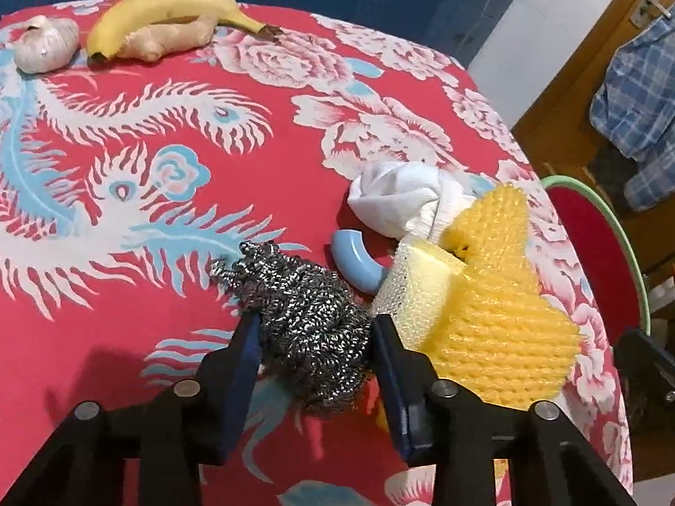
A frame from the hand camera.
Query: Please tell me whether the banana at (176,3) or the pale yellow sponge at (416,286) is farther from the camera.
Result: The banana
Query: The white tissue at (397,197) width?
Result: ~0.036 meters
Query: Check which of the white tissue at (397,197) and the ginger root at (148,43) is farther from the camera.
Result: The ginger root
